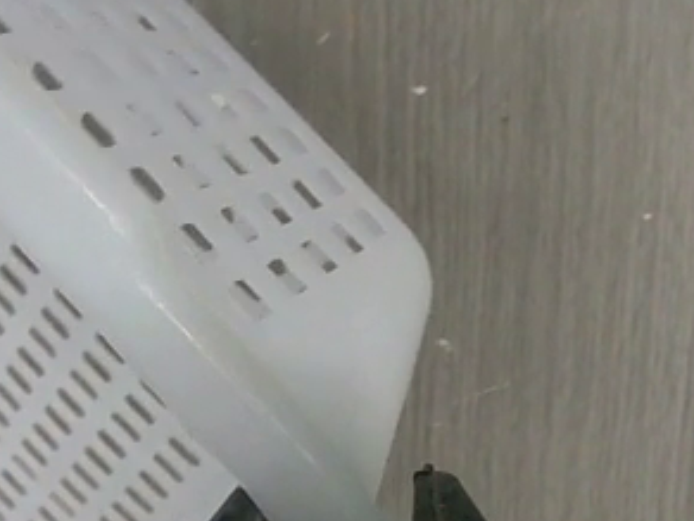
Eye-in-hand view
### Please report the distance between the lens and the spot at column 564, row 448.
Roughly 317mm

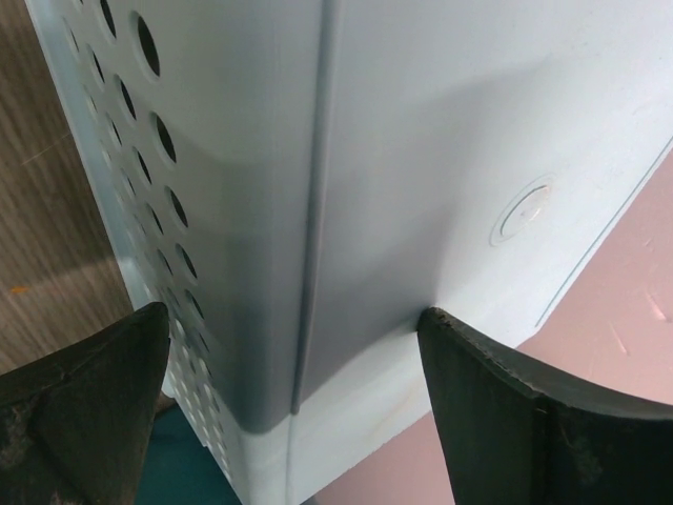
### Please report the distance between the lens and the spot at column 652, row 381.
Roughly 329mm

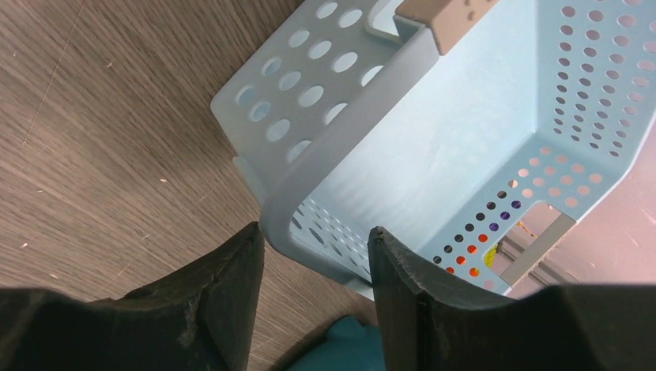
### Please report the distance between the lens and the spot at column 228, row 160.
Roughly 166mm

